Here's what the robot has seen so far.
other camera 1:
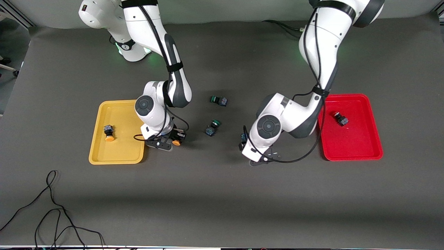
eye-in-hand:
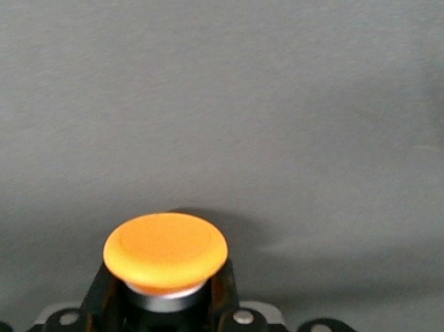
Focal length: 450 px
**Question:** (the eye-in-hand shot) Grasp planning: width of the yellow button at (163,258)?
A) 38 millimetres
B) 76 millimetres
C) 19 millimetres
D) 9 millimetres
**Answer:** A

